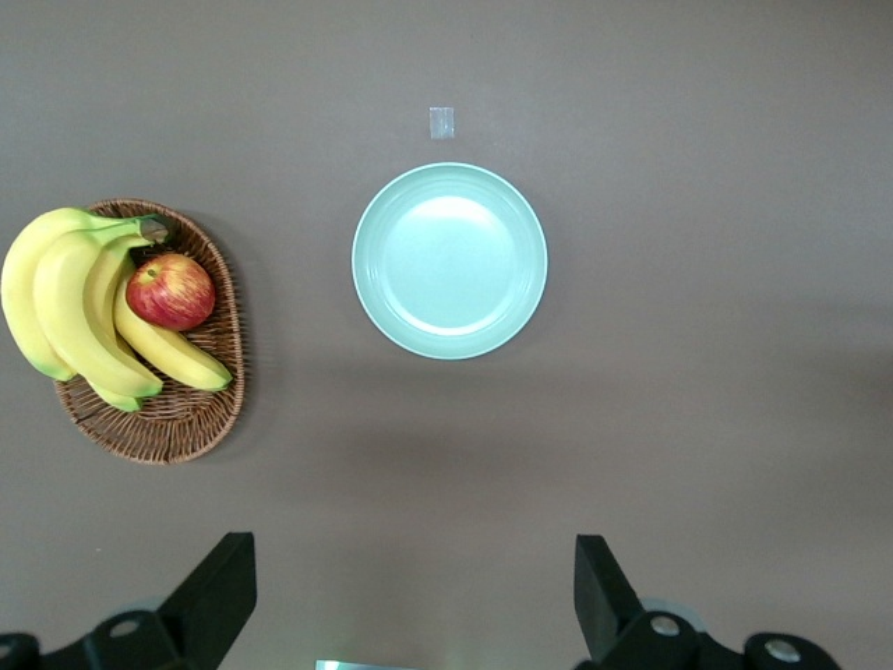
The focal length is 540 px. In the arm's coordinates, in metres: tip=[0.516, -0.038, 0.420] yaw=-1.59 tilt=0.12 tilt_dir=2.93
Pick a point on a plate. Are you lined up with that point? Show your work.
Plate: pixel (451, 258)
Spot straight below the gripper: (450, 316)
Error right in the picture ≈ 0.002 m
Error up in the picture ≈ 0.060 m
Picture right, in the arm's axes = (cos(yaw), sin(yaw)) = (cos(-1.59), sin(-1.59)) = (-0.019, -1.000)
Picture up, in the arm's axes = (-sin(yaw), cos(yaw)) = (1.000, -0.019)
Move = error right × picture right + error up × picture up = 0.002 × (-0.019, -1.000) + 0.060 × (1.000, -0.019) = (0.060, -0.003) m
New position = tip + move = (0.516, -0.038) + (0.060, -0.003) = (0.576, -0.041) m
Length of the move = √(0.060² + (-0.003)²) = 0.060 m
Lined up (within 0.02 m)? 0.060 ≥ 0.02, so no
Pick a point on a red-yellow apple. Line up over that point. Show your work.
Red-yellow apple: pixel (172, 293)
Spot straight below the gripper: (450, 316)
Error right in the picture ≈ -0.259 m
Error up in the picture ≈ 0.037 m
Picture right, in the arm's axes = (cos(yaw), sin(yaw)) = (cos(-1.59), sin(-1.59)) = (-0.019, -1.000)
Picture up, in the arm's axes = (-sin(yaw), cos(yaw)) = (1.000, -0.019)
Move = error right × picture right + error up × picture up = -0.259 × (-0.019, -1.000) + 0.037 × (1.000, -0.019) = (0.042, 0.258) m
New position = tip + move = (0.516, -0.038) + (0.042, 0.258) = (0.558, 0.220) m
Length of the move = √(0.042² + 0.258²) = 0.261 m
Lined up already (within 0.02 m)? 0.261 ≥ 0.02, so no
